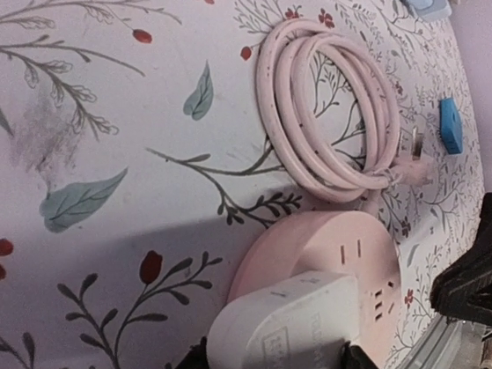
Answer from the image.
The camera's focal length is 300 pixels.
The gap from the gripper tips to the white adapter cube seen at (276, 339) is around 28 mm.
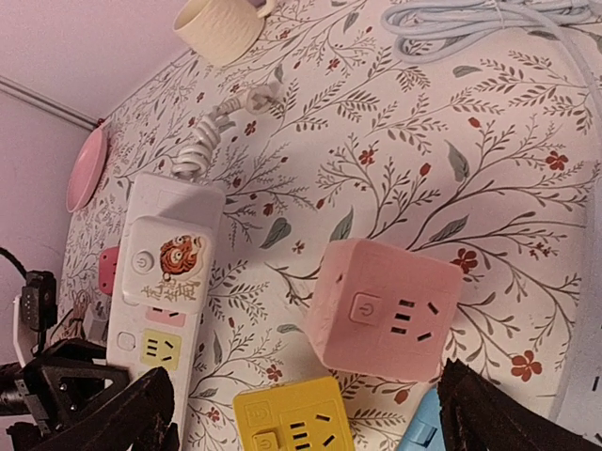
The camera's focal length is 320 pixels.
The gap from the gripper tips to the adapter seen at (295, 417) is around 74 mm.
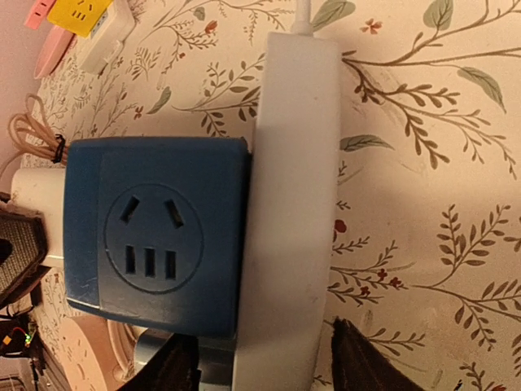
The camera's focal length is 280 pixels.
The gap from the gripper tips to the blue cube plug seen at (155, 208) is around 61 mm.
